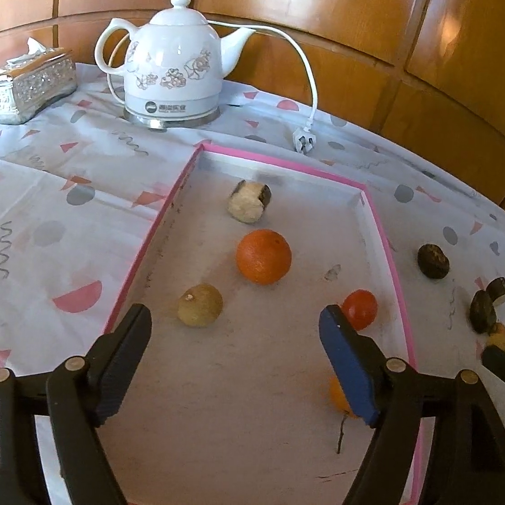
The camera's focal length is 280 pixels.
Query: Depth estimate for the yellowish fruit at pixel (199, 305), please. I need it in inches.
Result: 6.2 inches.
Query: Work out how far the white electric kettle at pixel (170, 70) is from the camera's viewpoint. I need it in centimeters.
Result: 30.4 centimeters.
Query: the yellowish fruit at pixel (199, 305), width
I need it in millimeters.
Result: 29 millimeters.
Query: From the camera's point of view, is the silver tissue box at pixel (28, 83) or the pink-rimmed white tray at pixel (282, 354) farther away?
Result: The silver tissue box.
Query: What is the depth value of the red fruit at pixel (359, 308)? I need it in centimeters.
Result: 16.9 centimeters.
